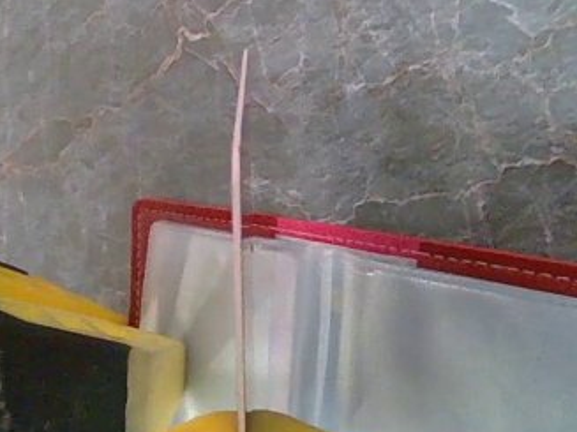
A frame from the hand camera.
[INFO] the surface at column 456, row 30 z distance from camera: 5.4 in
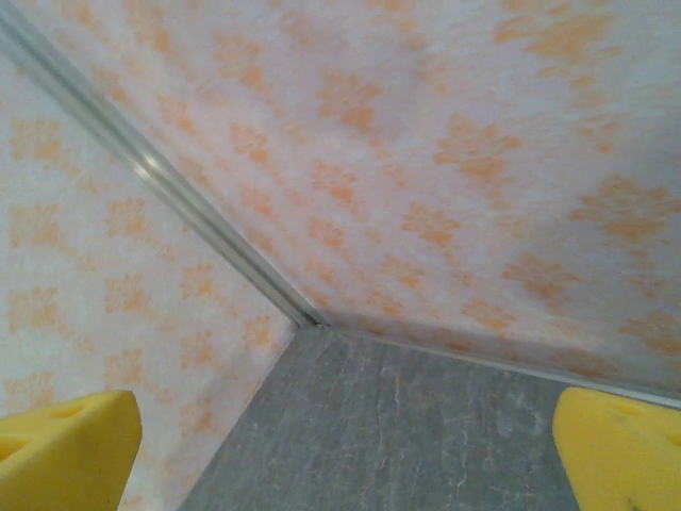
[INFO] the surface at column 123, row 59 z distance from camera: 15.7 in
